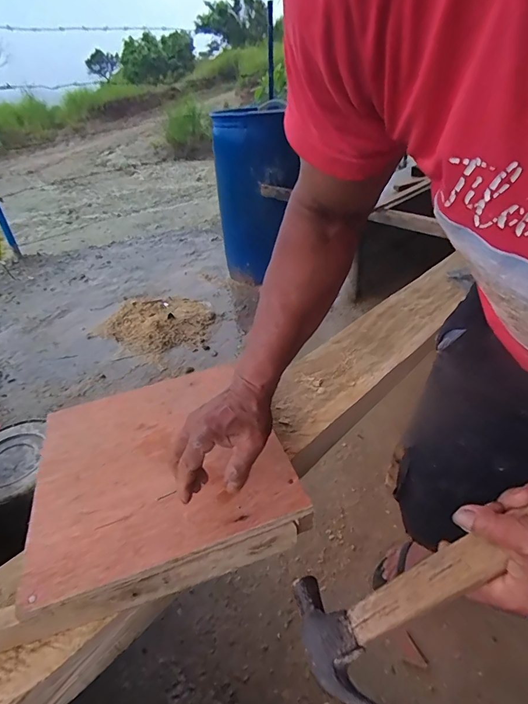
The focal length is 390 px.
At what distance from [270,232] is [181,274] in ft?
2.36

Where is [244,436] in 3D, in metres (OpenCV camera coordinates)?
(-0.020, 0.085, 0.388)

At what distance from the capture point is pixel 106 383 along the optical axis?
1.65 meters

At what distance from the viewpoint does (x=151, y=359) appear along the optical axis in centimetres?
179.0

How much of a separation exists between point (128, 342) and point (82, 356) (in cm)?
21.9

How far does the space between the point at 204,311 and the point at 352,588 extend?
1595mm

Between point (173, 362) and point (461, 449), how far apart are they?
1.47 meters

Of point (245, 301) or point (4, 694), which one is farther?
point (245, 301)

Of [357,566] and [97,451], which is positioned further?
[357,566]

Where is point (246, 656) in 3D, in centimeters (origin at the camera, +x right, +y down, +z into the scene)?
(-3.6, 63.5, 80.7)

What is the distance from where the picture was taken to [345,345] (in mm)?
770

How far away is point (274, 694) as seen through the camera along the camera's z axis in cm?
75.4

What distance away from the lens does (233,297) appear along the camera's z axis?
7.664ft

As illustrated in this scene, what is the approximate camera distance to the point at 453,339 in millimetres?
472

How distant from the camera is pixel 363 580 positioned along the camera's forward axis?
918mm

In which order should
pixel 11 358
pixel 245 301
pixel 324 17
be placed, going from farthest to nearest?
1. pixel 245 301
2. pixel 11 358
3. pixel 324 17

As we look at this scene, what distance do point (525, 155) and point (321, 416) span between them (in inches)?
19.14

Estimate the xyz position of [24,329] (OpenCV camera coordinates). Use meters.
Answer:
(-1.307, -0.123, 2.111)

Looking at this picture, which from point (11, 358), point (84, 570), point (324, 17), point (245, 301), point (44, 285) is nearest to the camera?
point (324, 17)

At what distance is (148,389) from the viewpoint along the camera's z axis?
613 millimetres

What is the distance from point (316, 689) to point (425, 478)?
1.715 feet

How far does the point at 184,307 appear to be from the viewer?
2179 mm

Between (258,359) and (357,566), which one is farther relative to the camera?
(357,566)
